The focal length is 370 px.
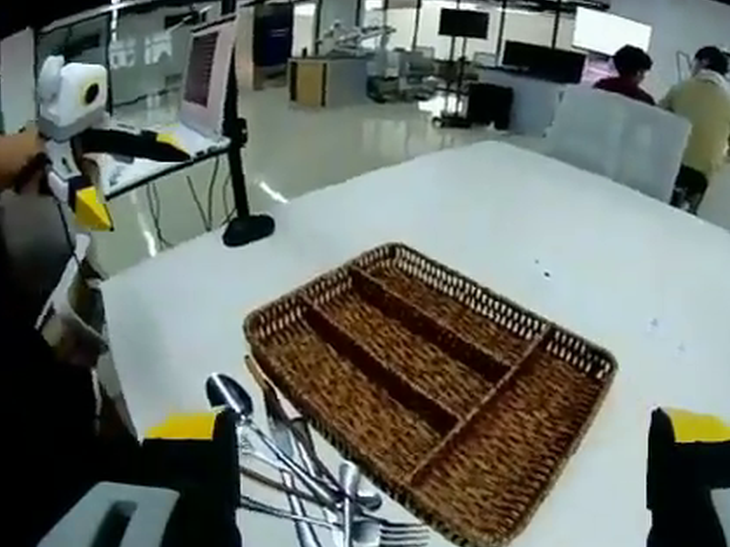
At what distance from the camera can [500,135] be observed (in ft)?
13.27

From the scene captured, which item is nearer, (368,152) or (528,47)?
(368,152)

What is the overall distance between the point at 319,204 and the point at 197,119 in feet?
1.11

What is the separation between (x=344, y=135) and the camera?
391.6 cm

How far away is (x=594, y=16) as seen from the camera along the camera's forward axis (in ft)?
7.01

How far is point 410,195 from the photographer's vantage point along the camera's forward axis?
78.1 cm

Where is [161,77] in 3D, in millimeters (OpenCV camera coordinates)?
(-3609, -3151, 4897)

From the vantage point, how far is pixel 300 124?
14.426 ft

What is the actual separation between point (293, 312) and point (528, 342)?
0.967ft

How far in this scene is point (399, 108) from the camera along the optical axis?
4961 millimetres

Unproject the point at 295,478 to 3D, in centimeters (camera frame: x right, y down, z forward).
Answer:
(-7.3, 18.9, 30.3)

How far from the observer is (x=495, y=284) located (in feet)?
1.72

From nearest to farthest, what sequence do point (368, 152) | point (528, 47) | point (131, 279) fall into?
point (131, 279) → point (368, 152) → point (528, 47)

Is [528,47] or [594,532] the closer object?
[594,532]

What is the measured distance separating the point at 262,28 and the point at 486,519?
22.789ft

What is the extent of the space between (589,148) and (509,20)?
5.43 m

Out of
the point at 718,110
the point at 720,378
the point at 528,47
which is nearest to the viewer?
the point at 720,378

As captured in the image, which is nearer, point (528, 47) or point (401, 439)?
point (401, 439)

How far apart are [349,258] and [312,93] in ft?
16.05

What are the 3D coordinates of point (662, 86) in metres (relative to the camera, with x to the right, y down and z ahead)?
(4.382, -2.893, 3.691)

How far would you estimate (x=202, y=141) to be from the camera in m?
0.65

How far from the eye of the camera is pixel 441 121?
4.25m

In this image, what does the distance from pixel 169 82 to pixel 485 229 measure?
6449mm
